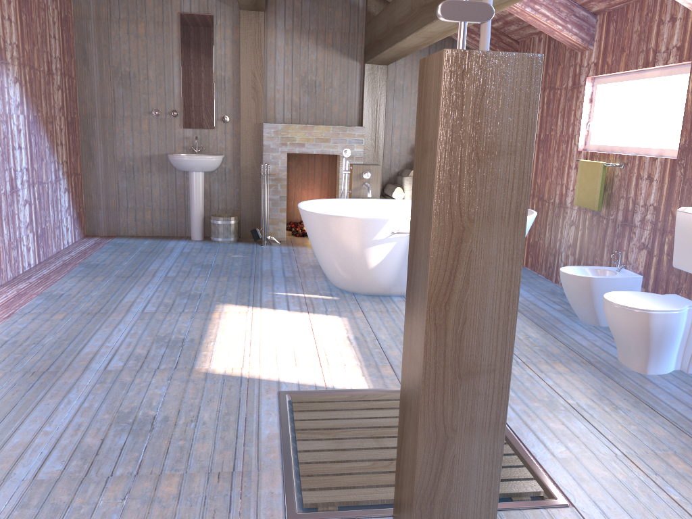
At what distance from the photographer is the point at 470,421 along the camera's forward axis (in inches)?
66.7

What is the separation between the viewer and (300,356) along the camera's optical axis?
3.41m

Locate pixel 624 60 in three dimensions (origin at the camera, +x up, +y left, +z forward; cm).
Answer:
(143, -200, 431)

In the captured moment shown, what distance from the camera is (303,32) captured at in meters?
6.57

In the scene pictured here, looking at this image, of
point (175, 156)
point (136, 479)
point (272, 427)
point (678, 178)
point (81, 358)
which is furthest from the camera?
point (175, 156)

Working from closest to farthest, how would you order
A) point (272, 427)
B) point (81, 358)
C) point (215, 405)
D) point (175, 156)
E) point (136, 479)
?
point (136, 479) < point (272, 427) < point (215, 405) < point (81, 358) < point (175, 156)

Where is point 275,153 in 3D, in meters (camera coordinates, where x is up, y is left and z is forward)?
(1.17, 0.78, 6.61)

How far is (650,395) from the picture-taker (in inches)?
120

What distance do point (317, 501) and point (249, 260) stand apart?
387 cm

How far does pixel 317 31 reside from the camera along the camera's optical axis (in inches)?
259

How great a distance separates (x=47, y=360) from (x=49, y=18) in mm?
3837

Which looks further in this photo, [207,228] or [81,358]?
[207,228]

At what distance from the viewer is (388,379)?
314 centimetres

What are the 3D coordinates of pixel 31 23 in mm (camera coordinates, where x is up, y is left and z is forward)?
(2032, 2715, 5171)

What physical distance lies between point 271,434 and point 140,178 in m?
4.87

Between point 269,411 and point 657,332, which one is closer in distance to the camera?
point 269,411

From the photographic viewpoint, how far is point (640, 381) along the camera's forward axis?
3.24 metres

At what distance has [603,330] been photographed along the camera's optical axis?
4.07m

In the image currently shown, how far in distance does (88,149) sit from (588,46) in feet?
16.7

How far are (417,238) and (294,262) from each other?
410 centimetres

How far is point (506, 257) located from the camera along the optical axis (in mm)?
1601

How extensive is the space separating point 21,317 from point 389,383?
2486 millimetres

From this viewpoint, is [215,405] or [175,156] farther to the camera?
[175,156]
